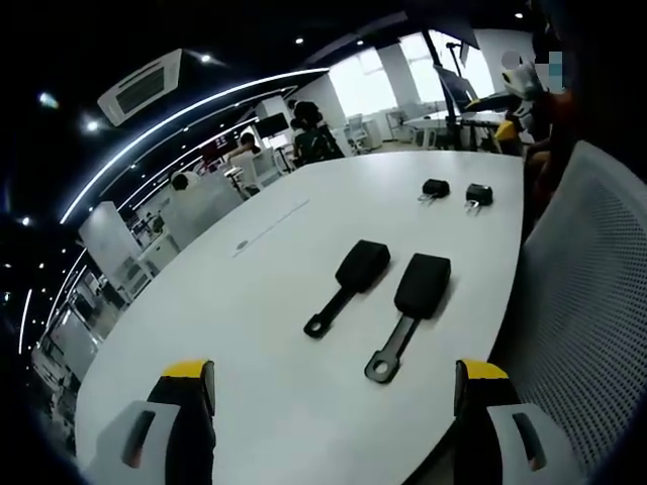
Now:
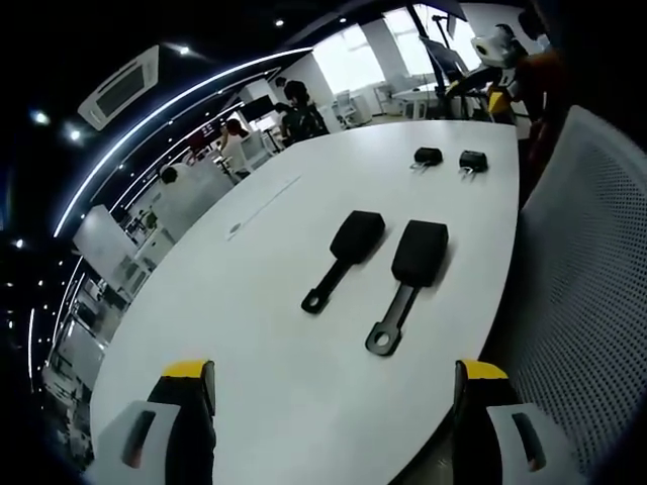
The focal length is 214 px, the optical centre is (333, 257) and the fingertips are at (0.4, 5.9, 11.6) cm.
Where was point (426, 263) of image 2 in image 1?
[428, 297]
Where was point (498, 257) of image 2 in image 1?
[498, 291]
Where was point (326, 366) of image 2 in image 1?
[324, 389]
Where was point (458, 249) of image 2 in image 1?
[459, 283]
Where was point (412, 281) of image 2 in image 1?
[414, 313]
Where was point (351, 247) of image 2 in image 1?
[356, 275]
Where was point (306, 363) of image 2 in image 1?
[305, 384]
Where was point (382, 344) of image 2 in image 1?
[381, 371]
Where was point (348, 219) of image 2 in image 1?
[354, 248]
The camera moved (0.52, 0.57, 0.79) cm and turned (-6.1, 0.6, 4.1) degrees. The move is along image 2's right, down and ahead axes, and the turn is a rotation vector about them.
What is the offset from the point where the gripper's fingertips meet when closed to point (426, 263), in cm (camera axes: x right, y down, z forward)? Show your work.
Match in image 1: (428, 297)
Lens distortion: small
Corrected for the turn = (428, 297) rotated by (6.1, -0.6, -4.1) degrees = (426, 267)
Parallax in y = 267 - 263 = 4 px, too small to triangulate
Estimated depth ≈ 20.5 cm
Right of the camera ≈ 9.6 cm
Down from the camera ≈ 0.6 cm
Offset = (right, down, depth) - fingertips = (9.6, 0.6, 20.5) - (0.4, 5.9, 11.6) = (9.2, -5.3, 8.9) cm
Between the fingers? no
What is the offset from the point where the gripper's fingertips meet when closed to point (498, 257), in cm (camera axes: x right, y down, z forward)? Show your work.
Match in image 1: (498, 291)
Lens distortion: too large to triangulate
Estimated depth ≈ 19.0 cm
Right of the camera ≈ 18.8 cm
Down from the camera ≈ -0.1 cm
Offset = (right, down, depth) - fingertips = (18.8, -0.1, 19.0) - (0.4, 5.9, 11.6) = (18.4, -6.0, 7.4) cm
Between the fingers? no
